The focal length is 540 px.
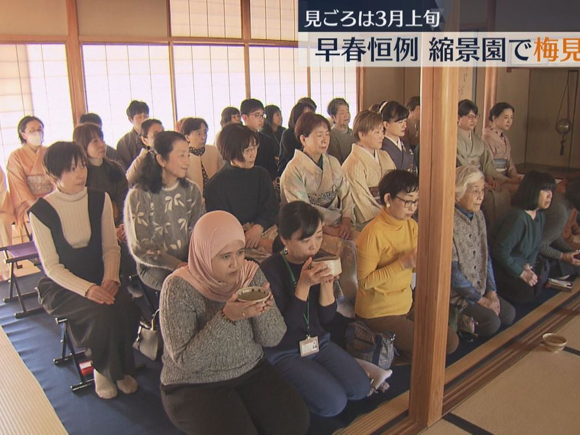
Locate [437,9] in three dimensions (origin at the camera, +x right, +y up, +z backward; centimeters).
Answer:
(57, 80, -208)

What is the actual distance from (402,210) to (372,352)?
0.79 meters

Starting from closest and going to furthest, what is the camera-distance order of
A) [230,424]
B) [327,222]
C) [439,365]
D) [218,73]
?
1. [230,424]
2. [439,365]
3. [327,222]
4. [218,73]

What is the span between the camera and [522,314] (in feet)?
12.4

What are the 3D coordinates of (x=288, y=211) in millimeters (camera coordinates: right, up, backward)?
(-8, 31, -2617)

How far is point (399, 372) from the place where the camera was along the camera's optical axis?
10.1 feet

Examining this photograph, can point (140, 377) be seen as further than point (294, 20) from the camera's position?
No

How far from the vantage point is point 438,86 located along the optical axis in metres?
2.13

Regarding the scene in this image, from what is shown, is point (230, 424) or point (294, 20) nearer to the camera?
point (230, 424)

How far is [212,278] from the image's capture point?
2.18 m

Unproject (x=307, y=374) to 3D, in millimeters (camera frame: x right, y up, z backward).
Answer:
(83, -738, -2526)

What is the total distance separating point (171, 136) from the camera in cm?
315

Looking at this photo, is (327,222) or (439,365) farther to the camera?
(327,222)

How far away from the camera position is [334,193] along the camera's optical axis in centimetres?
387

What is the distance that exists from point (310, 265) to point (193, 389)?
727 millimetres

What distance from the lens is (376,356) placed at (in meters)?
2.90

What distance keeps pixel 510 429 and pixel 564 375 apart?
68 cm

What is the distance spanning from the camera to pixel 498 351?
324 cm

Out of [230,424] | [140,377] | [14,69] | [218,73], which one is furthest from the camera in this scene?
[218,73]

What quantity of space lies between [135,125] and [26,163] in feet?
3.55

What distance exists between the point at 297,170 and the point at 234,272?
1641 mm

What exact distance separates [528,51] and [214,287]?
20.1ft

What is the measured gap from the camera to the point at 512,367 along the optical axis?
3053 millimetres
